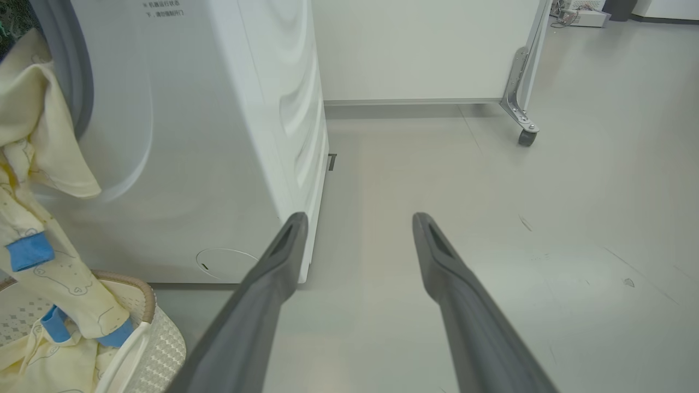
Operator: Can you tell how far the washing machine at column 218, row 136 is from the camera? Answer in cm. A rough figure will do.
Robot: Roughly 22 cm
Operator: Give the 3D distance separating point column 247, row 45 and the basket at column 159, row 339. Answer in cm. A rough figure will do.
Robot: Roughly 30 cm
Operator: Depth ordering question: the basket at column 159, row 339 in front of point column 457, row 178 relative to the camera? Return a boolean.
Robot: True
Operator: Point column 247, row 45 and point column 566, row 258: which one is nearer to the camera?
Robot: Point column 247, row 45
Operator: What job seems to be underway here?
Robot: Moving laundry at a washing machine
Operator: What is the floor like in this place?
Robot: It is a smooth, pale grey floor with a few scuff marks.
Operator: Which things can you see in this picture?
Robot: A white front-loading machine, pale yellow clothes with blue trim, a woven-style basket, a white panel on a caster leg, and two dark gripper fingers.
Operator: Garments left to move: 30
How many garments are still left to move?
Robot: 30 garments
